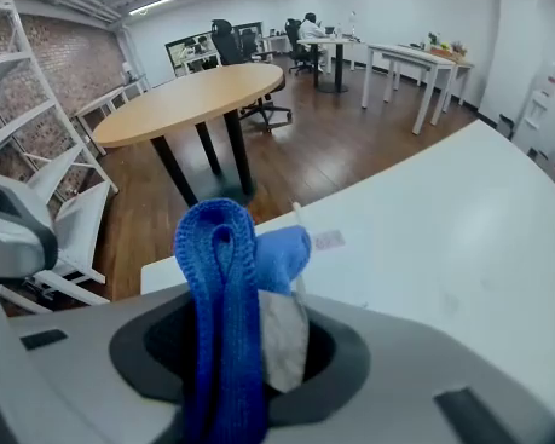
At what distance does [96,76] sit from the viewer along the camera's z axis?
1.680 metres

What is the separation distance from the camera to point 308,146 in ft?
4.967

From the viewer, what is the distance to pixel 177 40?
332.6cm

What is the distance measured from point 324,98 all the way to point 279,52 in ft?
14.343

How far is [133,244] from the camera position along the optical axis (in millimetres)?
1031

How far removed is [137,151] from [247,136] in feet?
4.886

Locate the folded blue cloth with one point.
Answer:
(218, 259)

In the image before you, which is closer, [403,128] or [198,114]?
[198,114]

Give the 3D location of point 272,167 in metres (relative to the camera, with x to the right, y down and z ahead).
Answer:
(-0.030, -0.419, 1.372)

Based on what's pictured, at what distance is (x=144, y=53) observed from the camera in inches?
124.75

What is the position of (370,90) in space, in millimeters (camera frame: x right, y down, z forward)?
(1541, -1939, 2312)

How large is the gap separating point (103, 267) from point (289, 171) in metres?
1.540

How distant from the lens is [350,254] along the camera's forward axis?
175mm

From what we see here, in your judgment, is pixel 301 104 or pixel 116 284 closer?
pixel 116 284

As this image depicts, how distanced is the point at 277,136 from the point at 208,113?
4.353ft

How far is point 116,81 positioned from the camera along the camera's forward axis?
248.7cm

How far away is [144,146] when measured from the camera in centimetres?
182.6

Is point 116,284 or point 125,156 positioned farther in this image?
point 125,156
